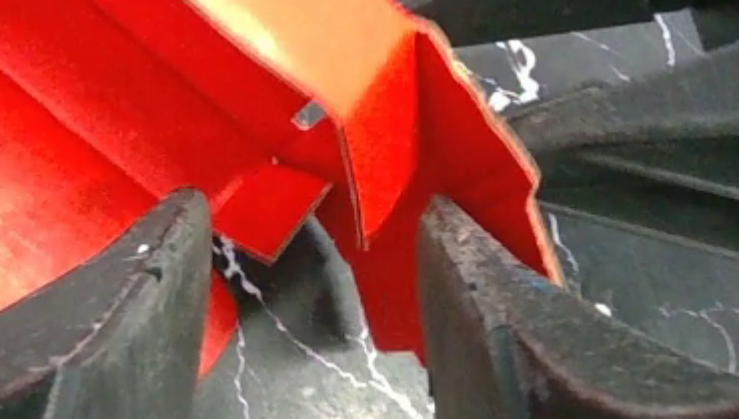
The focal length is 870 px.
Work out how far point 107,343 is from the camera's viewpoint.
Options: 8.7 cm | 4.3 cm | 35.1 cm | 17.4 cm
8.7 cm

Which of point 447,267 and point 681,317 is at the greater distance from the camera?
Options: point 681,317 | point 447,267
point 681,317

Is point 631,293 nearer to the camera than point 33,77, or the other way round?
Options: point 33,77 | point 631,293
point 33,77

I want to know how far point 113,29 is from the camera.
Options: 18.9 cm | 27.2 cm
18.9 cm

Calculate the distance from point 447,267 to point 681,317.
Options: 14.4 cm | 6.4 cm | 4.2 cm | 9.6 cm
14.4 cm

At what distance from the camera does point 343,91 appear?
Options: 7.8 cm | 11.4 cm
11.4 cm

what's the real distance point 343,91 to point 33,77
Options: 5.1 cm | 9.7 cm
9.7 cm

